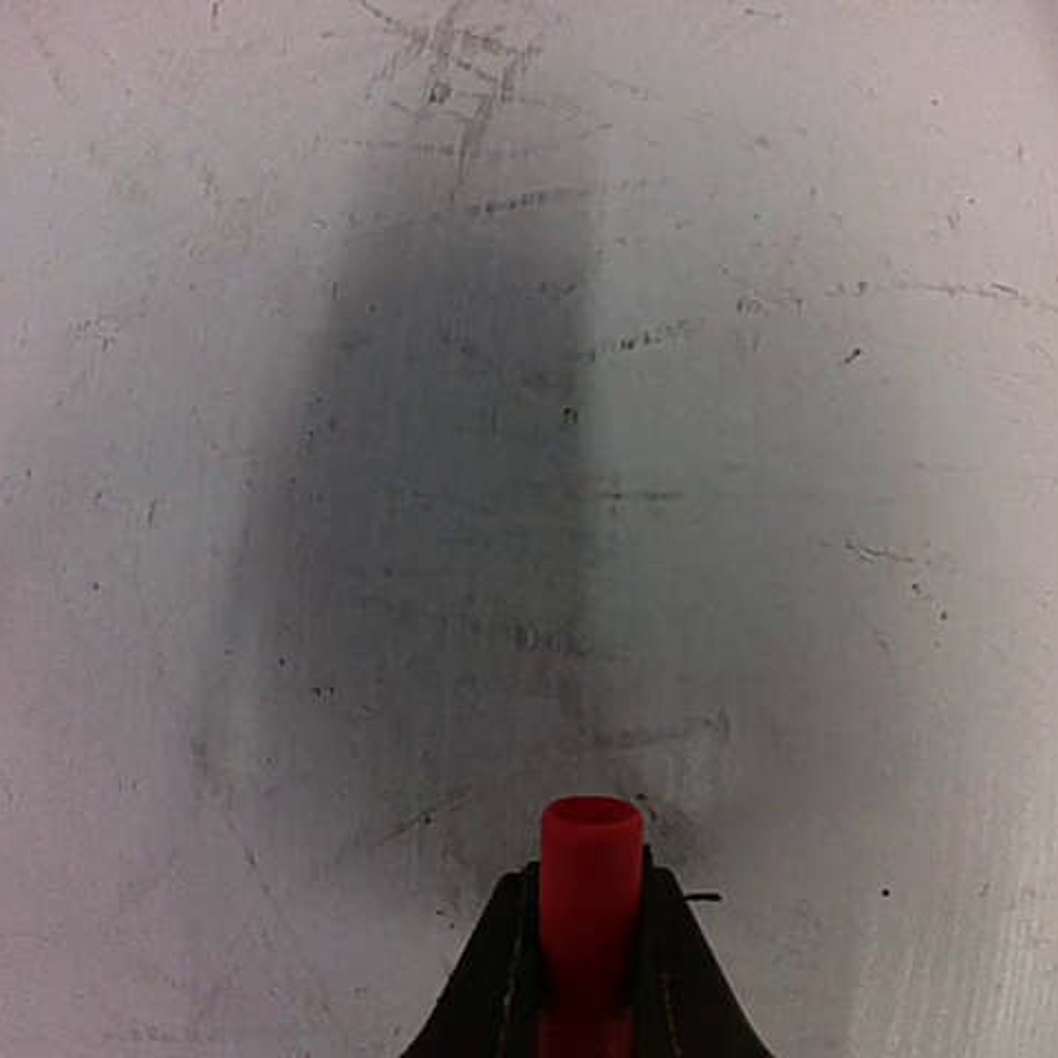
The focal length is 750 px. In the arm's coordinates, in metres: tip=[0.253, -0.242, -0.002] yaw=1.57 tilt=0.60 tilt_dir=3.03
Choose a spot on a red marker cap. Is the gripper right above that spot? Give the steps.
Red marker cap: at (589, 849)
Where the gripper would land: (594, 884)
Error right in the image: about -0.002 m
Error up in the image: about 0.013 m
Image right, in the arm's axes = (cos(yaw), sin(yaw)) = (cos(1.57), sin(1.57)) = (0.001, 1.000)
Image up, in the arm's axes = (-sin(yaw), cos(yaw)) = (-1.000, 0.001)
Move = error right * image right + error up * image up = -0.002 * (0.001, 1.000) + 0.013 * (-1.000, 0.001) = (-0.013, -0.002) m
Target = tip + move = (0.253, -0.242) + (-0.013, -0.002) = (0.240, -0.244) m
Length of the move = sqrt((-0.013)^2 + (-0.002)^2) = 0.013 m
Lined up (within 0.02 m)? 0.013 < 0.02, so yes
